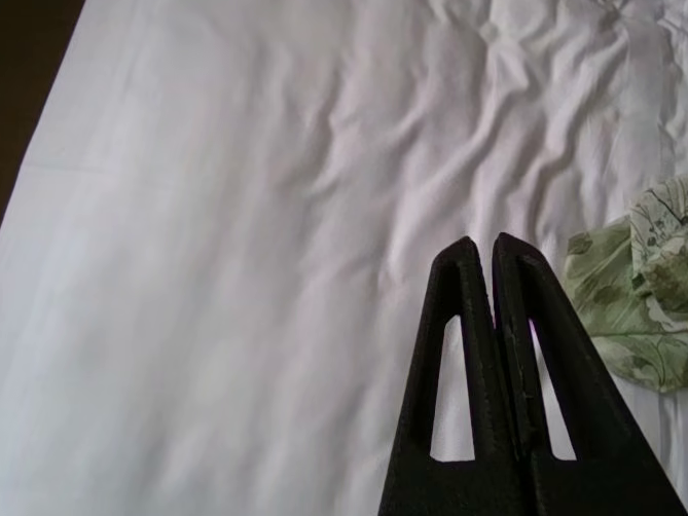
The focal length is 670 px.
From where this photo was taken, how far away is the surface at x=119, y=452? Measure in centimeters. 46.8 cm
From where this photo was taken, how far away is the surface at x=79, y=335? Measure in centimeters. 49.6 cm
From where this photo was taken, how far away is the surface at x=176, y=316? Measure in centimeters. 50.6 cm
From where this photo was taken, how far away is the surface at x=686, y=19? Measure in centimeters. 64.4 cm
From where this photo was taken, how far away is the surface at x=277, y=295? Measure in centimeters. 51.8 cm
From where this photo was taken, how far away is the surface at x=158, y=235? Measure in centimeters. 52.7 cm
